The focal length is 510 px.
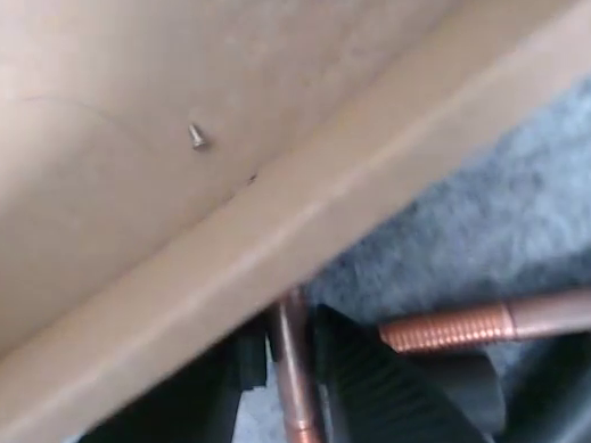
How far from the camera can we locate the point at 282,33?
10.7cm

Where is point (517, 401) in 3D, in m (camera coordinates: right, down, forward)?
(0.053, 0.043, 0.121)

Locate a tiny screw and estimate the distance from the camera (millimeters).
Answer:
[196,136], 113 millimeters

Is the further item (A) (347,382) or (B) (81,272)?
(B) (81,272)

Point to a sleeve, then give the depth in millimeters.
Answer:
[582, 405], 111 millimeters

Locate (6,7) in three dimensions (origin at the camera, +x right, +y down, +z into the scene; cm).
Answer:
(-6.0, -4.4, 10.7)

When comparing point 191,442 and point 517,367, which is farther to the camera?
point 517,367

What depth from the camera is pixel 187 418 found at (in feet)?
0.298

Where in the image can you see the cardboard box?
(273, 229)

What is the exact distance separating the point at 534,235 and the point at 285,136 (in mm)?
61

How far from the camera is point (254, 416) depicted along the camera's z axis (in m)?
0.132

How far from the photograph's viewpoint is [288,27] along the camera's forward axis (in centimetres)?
10.7

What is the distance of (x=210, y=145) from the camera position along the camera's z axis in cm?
11.3

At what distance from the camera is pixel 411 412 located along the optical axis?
0.088 meters

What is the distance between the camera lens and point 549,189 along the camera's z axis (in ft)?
0.377

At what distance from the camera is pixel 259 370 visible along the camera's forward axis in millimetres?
116

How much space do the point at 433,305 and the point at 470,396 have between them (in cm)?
2.2

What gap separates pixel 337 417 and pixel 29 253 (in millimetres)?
81

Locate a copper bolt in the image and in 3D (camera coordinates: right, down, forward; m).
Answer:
(300, 417), at (0.001, 0.045, 0.117)

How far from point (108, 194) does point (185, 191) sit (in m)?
0.017

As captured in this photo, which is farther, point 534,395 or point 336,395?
point 534,395
